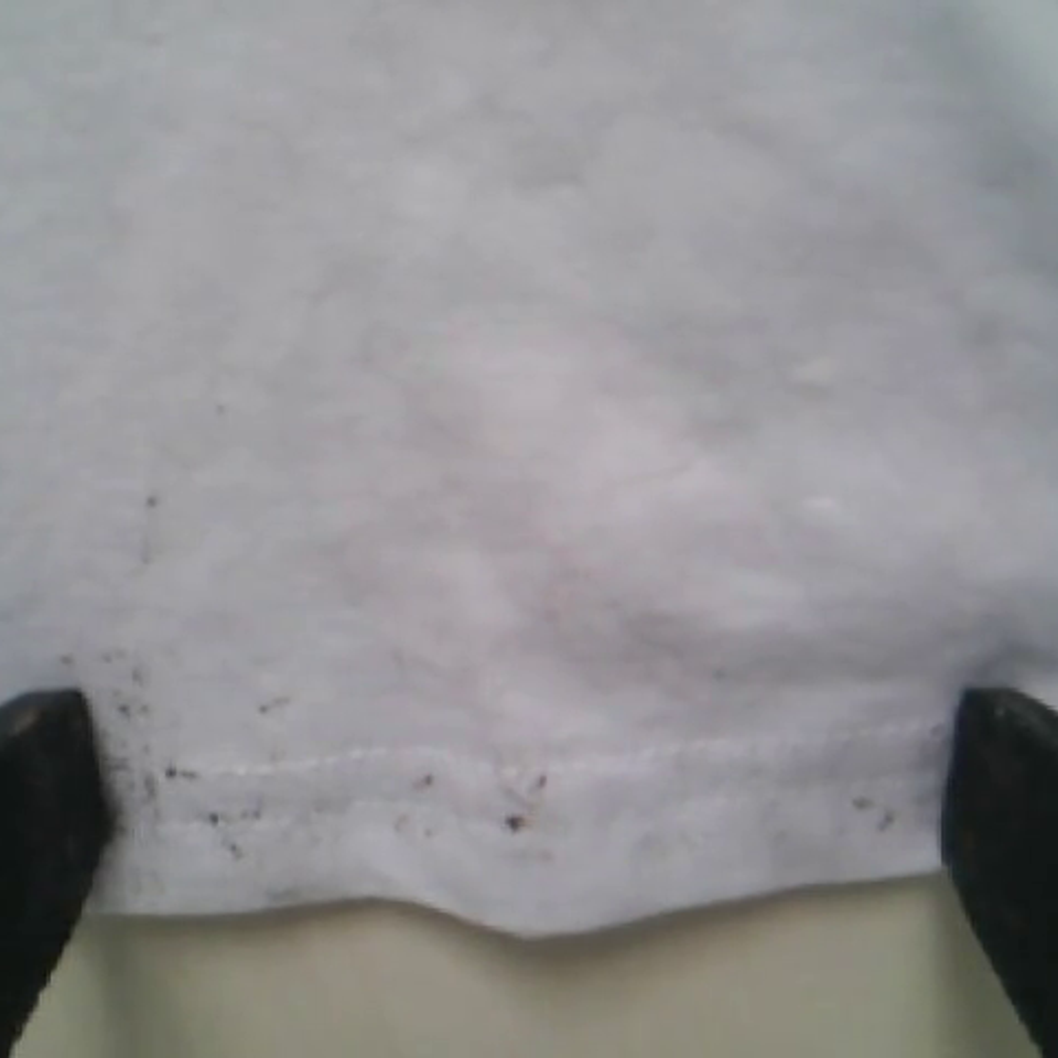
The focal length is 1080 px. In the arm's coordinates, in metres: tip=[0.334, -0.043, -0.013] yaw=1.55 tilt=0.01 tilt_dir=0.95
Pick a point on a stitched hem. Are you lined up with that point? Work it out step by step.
Stitched hem: at (521, 783)
Going straight down, the gripper lands at: (528, 754)
Error right in the picture ≈ -0.001 m
Error up in the picture ≈ -0.003 m
Picture right, in the arm's axes = (cos(yaw), sin(yaw)) = (cos(1.55), sin(1.55)) = (0.021, 1.000)
Picture up, in the arm's axes = (-sin(yaw), cos(yaw)) = (-1.000, 0.021)
Move = error right · picture right + error up · picture up = -0.001 · (0.021, 1.000) + (-0.003) · (-1.000, 0.021) = (0.003, -0.001) m
Target = tip + move = (0.334, -0.043) + (0.003, -0.001) = (0.337, -0.044) m
Length of the move = √(0.003² + (-0.001)²) = 0.003 m
Lined up (within 0.02 m)? 0.003 < 0.02, so yes
